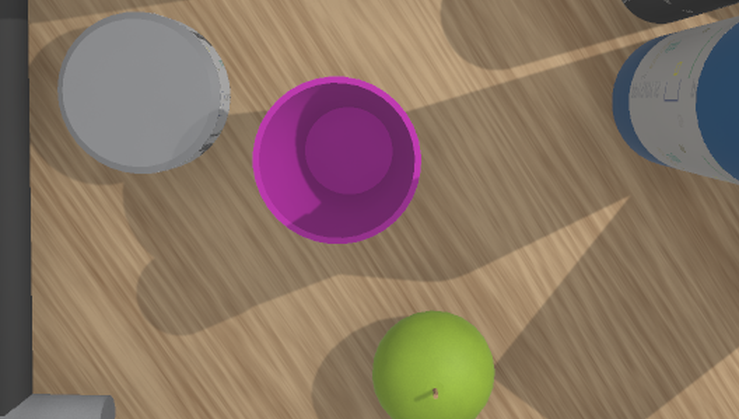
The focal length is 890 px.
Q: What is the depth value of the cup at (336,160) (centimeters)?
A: 50.9 centimeters
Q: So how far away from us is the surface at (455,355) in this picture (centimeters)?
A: 46.6 centimeters
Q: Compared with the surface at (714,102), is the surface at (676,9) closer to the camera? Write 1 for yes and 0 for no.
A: 0
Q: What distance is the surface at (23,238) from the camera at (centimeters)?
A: 50.7 centimeters
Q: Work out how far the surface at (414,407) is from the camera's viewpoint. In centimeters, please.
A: 46.7 centimeters
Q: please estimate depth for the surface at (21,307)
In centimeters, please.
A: 51.1 centimeters
